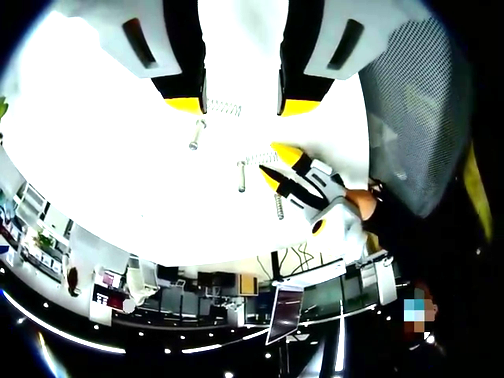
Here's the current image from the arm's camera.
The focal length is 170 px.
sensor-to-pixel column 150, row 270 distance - 1.837 meters
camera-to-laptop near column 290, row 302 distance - 0.555 meters
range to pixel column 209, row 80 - 0.174 meters
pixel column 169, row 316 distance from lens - 3.550 meters
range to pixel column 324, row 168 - 0.217 meters
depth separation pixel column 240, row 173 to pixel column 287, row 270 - 3.849 meters
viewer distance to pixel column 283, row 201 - 0.378 meters
